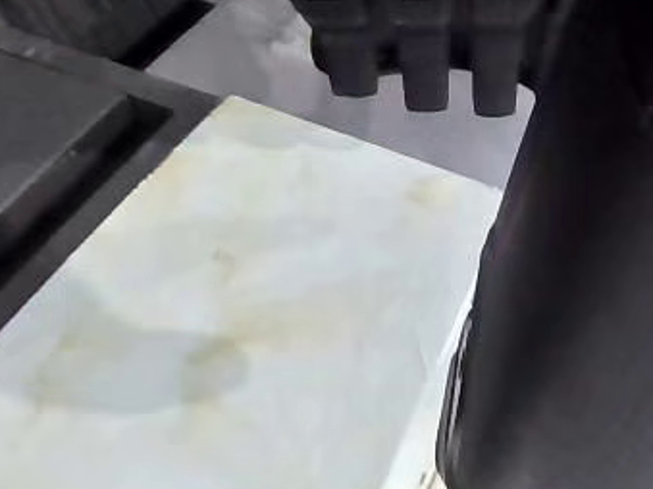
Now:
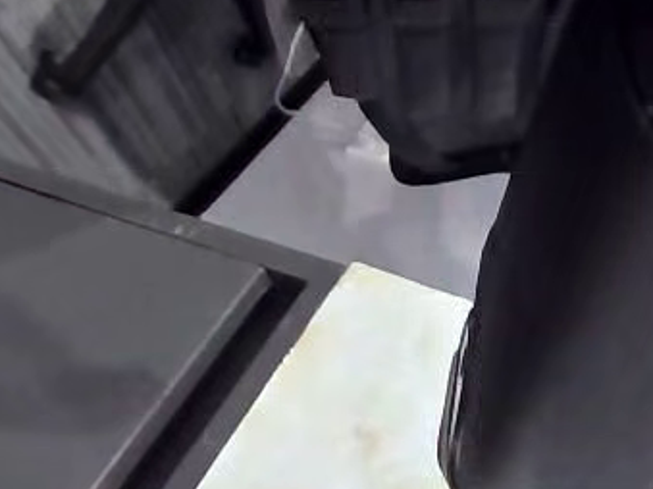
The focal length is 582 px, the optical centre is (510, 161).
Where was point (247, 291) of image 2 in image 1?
[103, 117]
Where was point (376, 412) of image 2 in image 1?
[240, 239]
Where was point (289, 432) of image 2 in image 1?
[138, 254]
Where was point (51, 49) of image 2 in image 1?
out of view
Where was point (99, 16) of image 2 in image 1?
out of view
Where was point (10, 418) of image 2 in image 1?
out of view
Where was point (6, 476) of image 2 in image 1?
out of view
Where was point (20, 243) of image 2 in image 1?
out of view
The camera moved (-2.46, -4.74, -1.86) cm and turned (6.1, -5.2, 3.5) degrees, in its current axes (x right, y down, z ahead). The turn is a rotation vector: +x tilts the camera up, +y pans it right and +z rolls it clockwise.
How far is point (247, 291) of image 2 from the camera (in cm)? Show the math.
Same point in image 1: (103, 117)
Lens distortion: small
Corrected for the turn = (103, 117) rotated by (-6.1, 5.2, -3.5) degrees = (177, 202)
Parallax in y = 202 - 291 = -89 px
Pixels from centre = 202 - 161 = 41 px
Depth = (focal length * move down - pixels from centre * move ahead) / parallax = (582 * (-4.74) - 41 * (-1.86)) / (-89) = (-2758.68 - (-76.26)) / (-89) = -2682.42 / (-89) = 30.1 cm
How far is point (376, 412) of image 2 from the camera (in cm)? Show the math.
Same point in image 1: (240, 239)
Lens distortion: small
Corrected for the turn = (240, 239) rotated by (-6.1, 5.2, -3.5) degrees = (304, 314)
Parallax in y = 314 - 412 = -98 px
Pixels from centre = 314 - 161 = 153 px
Depth = (focal length * move down - pixels from centre * move ahead) / parallax = (582 * (-4.74) - 153 * (-1.86)) / (-98) = (-2758.68 - (-284.58)) / (-98) = -2474.1 / (-98) = 25.2 cm
